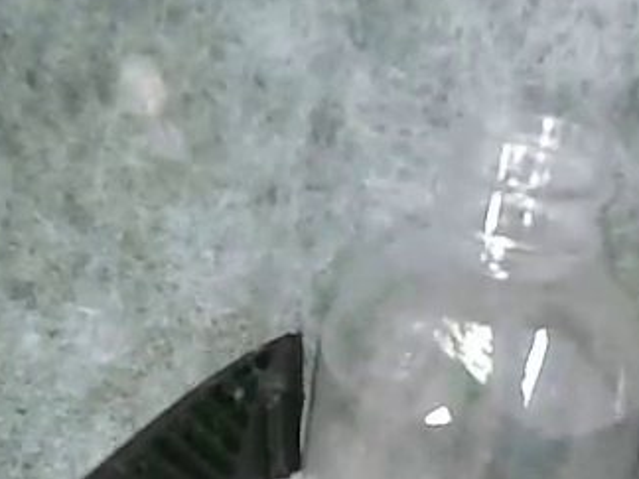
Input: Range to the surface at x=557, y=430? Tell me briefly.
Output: I'd say 0.129 meters.
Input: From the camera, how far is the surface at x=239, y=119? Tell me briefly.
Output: The camera is 0.126 meters from the surface at x=239, y=119.
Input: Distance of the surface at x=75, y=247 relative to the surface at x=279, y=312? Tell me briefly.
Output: I get 0.031 meters.
